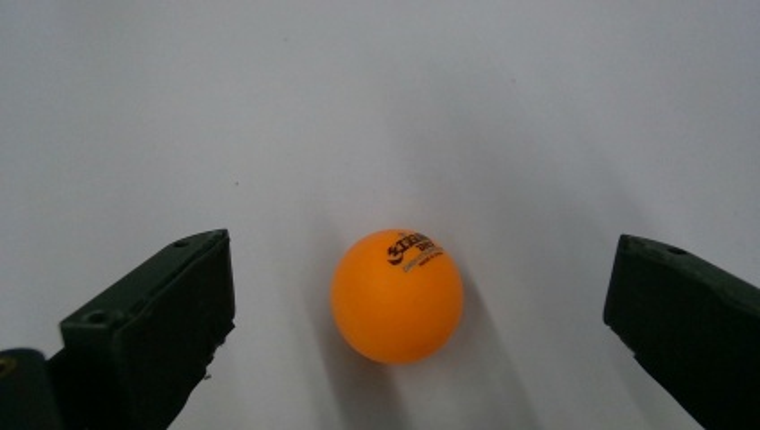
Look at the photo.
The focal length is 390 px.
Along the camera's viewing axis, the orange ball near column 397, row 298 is 10.3 centimetres out.
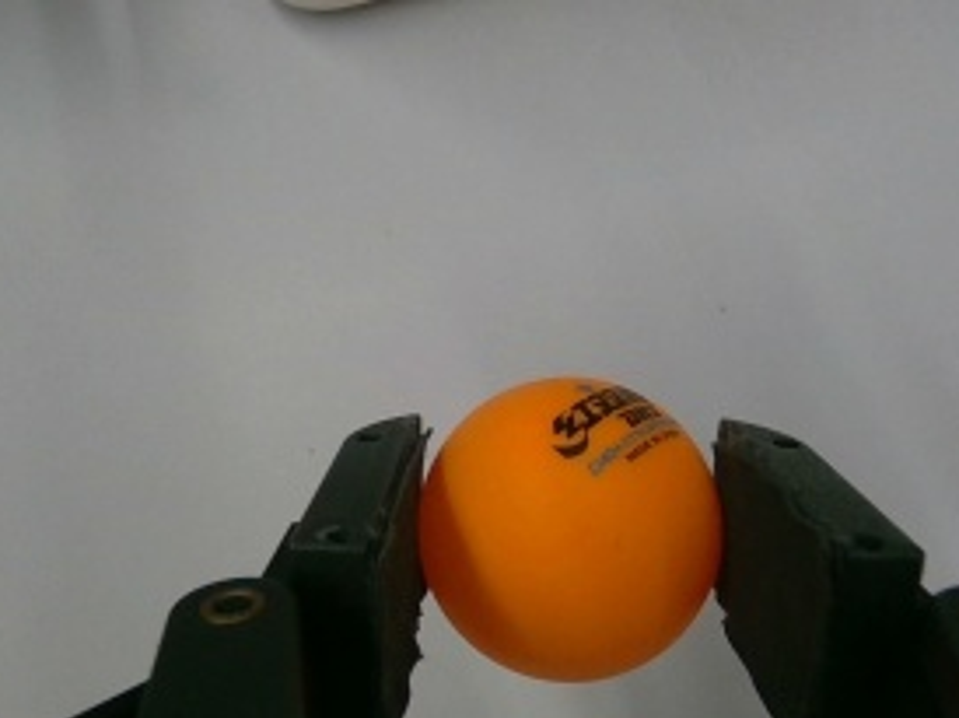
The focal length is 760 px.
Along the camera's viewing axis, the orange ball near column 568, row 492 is 7.3 centimetres out.
